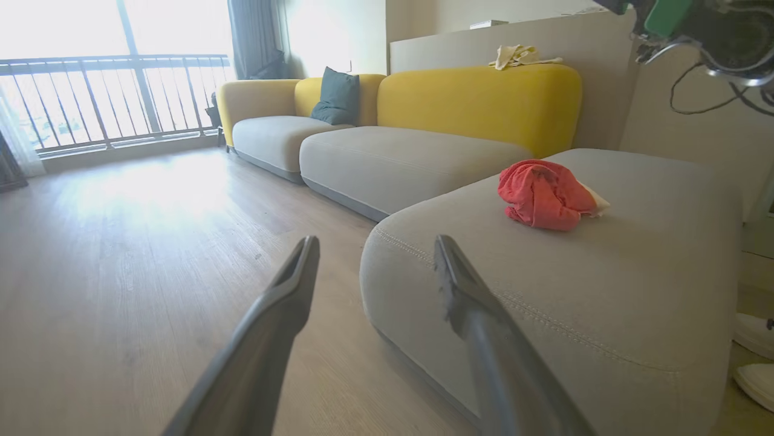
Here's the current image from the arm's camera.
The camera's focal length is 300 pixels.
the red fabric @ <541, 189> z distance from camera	48.9 centimetres.
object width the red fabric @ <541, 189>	11.4 centimetres.
